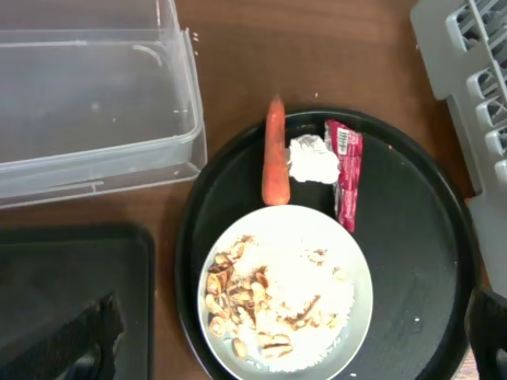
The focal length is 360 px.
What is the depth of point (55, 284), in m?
0.328
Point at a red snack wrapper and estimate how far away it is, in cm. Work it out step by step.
Position in the image: (344, 139)
Edges: (341, 123), (355, 218)
Size in the image = sqrt((355 - 341)^2 + (218 - 123)^2) = 96 px
Actual size: about 11.9 cm
Depth = focal length * actual size / size in the image = 360 * 11.9 / 96 = 44.6 cm
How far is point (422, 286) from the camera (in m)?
0.435
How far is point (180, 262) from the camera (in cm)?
35.3
